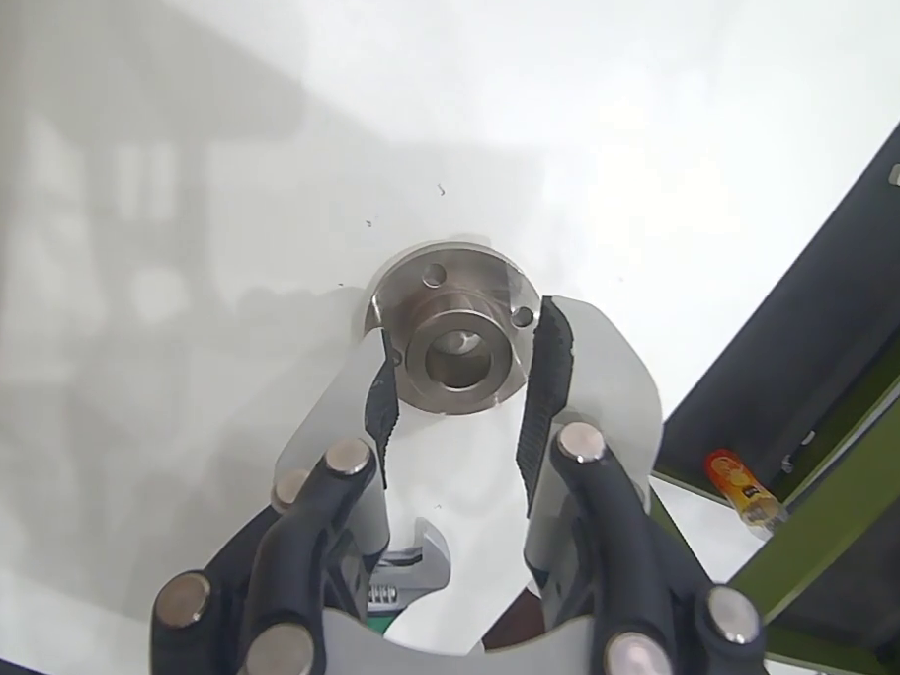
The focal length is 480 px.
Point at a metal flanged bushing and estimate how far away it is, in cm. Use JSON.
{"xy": [458, 309], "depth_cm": 12.6}
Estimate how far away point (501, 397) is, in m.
0.141
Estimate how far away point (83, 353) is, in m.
0.149
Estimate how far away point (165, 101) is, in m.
0.121
